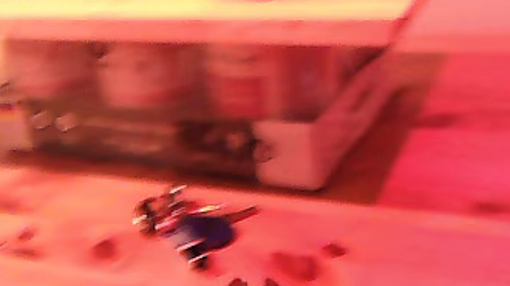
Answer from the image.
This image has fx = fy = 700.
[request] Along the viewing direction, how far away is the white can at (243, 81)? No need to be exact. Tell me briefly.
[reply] I'd estimate 50 cm.
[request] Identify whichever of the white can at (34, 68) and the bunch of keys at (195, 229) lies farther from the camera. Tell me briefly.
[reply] The white can lies farther out.
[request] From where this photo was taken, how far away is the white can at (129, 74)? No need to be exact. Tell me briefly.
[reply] It's roughly 55 cm from the lens.
